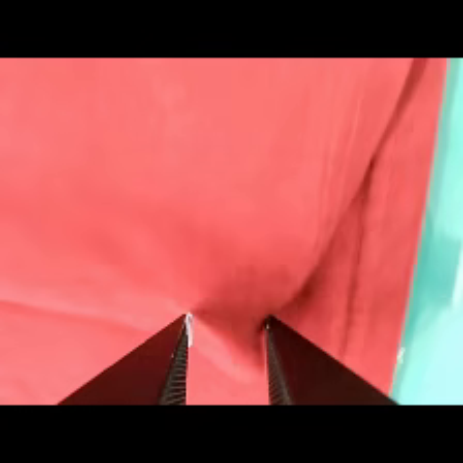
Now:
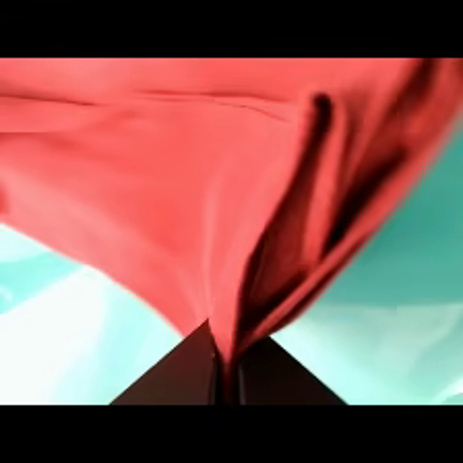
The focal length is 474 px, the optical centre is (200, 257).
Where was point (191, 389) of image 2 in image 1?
on the gripper
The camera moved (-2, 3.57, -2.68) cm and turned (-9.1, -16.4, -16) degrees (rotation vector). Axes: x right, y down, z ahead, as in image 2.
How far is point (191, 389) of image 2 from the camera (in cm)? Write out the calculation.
Match in image 1: it moves with the camera, so can't triangulate
Estimated depth ≈ 11.0 cm
